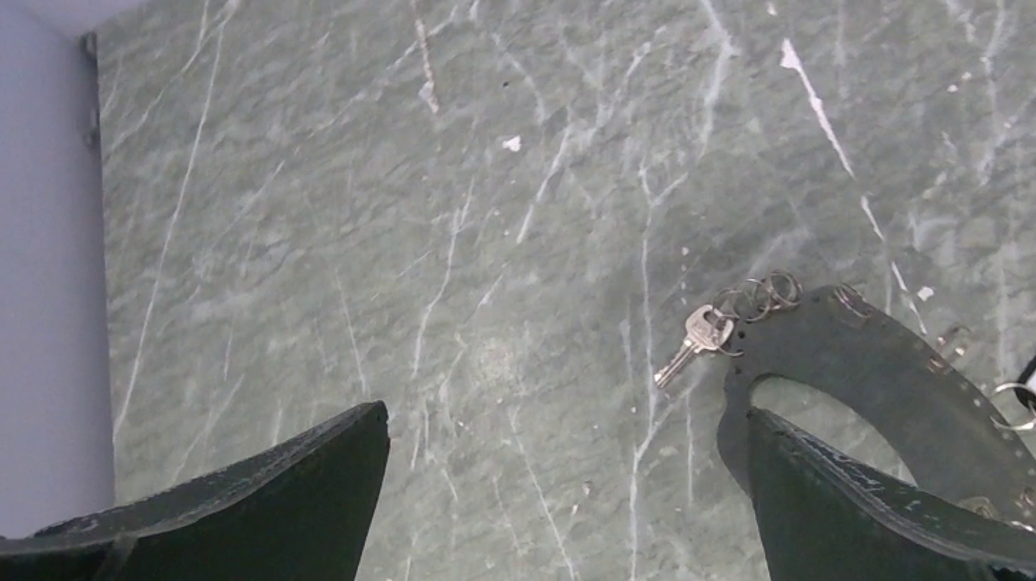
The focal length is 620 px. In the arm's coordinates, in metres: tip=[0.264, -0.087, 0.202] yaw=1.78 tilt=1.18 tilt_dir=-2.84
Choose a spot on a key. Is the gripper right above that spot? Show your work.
Key: at (706, 335)
Where the gripper would land: (652, 478)
Offset right in the image ~ 0.031 m
Offset up in the image ~ 0.076 m
Image right, in the arm's axes = (cos(yaw), sin(yaw)) = (cos(1.78), sin(1.78)) = (-0.208, 0.978)
Image up, in the arm's axes = (-sin(yaw), cos(yaw)) = (-0.978, -0.208)
Move = offset right * image right + offset up * image up = 0.031 * (-0.208, 0.978) + 0.076 * (-0.978, -0.208) = (-0.081, 0.015) m
Target = tip + move = (0.264, -0.087) + (-0.081, 0.015) = (0.183, -0.072) m
Length of the move = sqrt((-0.081)**2 + 0.015**2) = 0.082 m
Lined up (within 0.02 m)? 0.082 >= 0.02, so no
